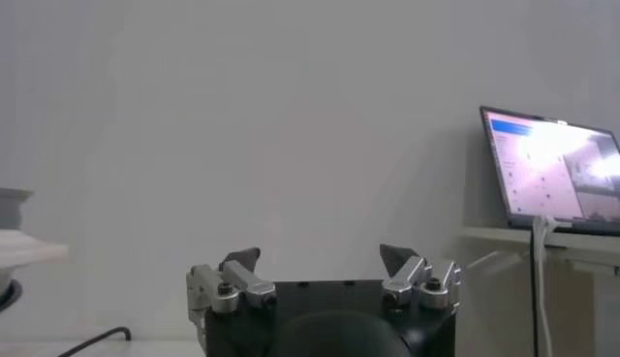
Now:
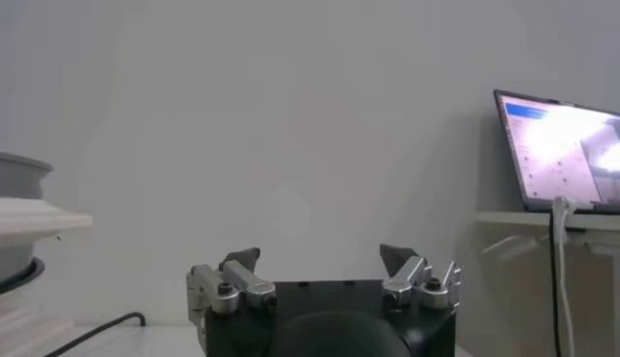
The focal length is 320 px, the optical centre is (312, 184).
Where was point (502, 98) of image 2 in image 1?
[487, 114]
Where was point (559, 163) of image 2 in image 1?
[543, 179]
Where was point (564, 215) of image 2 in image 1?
[543, 234]
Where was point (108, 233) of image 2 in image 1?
[95, 246]
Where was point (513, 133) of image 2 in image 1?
[498, 149]
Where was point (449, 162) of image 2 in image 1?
[436, 177]
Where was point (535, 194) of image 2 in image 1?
[519, 210]
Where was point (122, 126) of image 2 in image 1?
[112, 140]
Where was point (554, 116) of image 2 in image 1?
[538, 133]
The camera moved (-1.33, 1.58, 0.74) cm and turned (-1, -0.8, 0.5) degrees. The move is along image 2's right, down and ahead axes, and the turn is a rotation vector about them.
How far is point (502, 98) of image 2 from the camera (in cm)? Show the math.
Same point in image 1: (487, 114)
Lens distortion: small
With the camera's turn undone = (487, 114) rotated by (1, 0.8, -0.5) degrees = (493, 106)
Parallax in x = 493 − 502 = -9 px, too small to triangulate
Depth ≈ 62.0 cm
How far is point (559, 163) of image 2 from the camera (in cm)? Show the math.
Same point in image 1: (543, 179)
Lens distortion: small
With the camera's turn undone = (543, 179) rotated by (1, 0.8, -0.5) degrees = (550, 171)
Parallax in x = 550 − 559 = -9 px, too small to triangulate
Depth ≈ 59.1 cm
